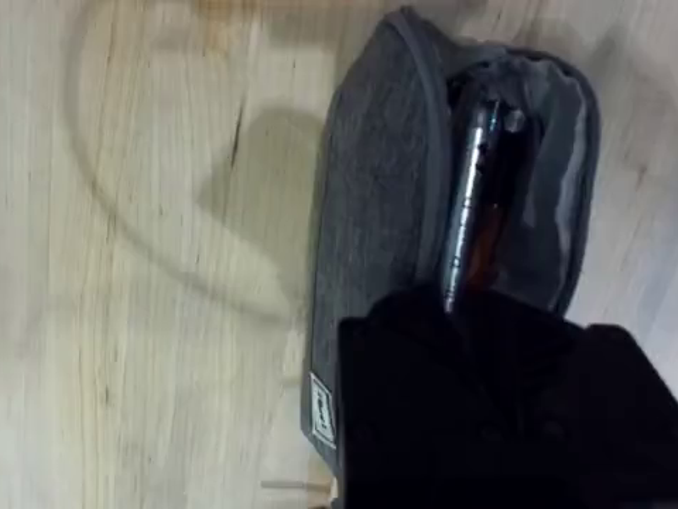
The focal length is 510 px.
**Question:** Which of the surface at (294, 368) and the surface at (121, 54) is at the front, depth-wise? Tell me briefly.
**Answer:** The nearer one is the surface at (121, 54).

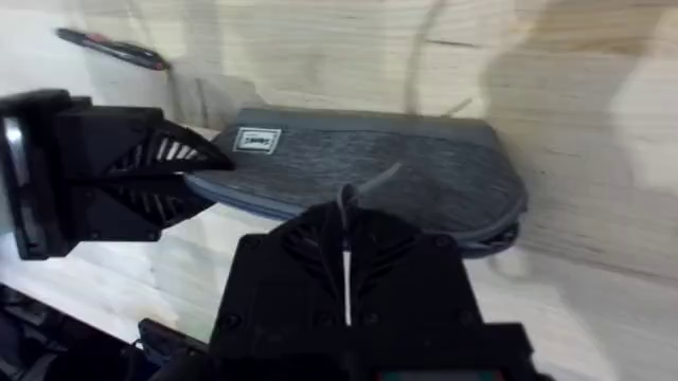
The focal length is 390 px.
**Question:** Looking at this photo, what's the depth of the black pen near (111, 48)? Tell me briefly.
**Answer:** Depth: 14.1 inches.

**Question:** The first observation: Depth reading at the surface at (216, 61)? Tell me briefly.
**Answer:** Maybe 9.8 inches.

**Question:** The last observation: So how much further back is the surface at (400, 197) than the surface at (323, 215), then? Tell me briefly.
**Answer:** Close to 2.2 inches.

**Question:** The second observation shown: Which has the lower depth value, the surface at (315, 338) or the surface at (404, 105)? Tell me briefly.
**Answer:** The surface at (315, 338), I think.

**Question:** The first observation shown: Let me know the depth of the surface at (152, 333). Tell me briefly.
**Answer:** Roughly 11.5 inches.

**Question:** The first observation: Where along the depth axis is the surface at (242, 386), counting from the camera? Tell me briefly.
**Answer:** Depth: 12.0 inches.

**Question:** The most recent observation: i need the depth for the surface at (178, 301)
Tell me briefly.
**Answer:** The depth is 18.8 inches.

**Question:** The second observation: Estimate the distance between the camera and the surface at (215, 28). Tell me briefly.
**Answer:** Maybe 12.4 inches.

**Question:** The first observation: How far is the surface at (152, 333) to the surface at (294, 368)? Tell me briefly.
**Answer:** It comes to 3.3 inches.

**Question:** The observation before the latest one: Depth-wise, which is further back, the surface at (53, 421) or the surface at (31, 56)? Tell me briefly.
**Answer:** The surface at (53, 421).

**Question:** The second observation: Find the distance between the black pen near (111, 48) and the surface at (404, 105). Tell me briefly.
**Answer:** Best guess: 11.0 inches.

